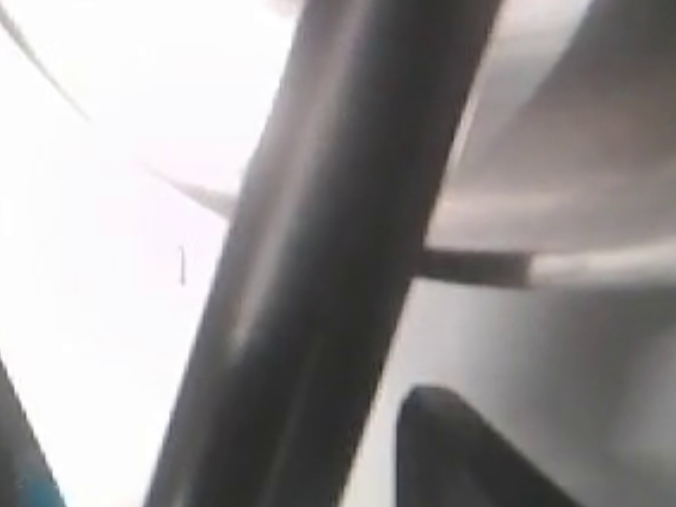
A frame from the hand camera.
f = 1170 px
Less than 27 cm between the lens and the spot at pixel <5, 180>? Yes.
